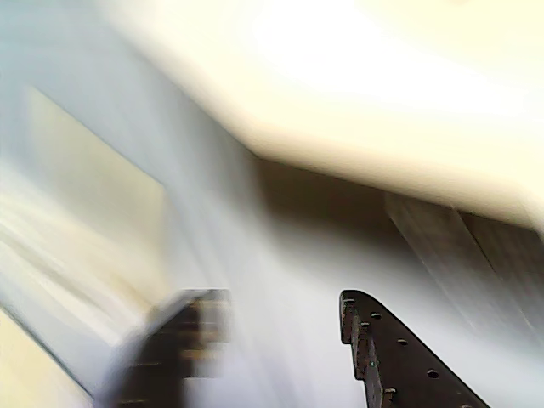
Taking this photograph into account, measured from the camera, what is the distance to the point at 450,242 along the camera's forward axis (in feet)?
0.889

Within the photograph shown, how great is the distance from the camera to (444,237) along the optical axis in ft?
0.889

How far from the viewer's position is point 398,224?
0.279 metres
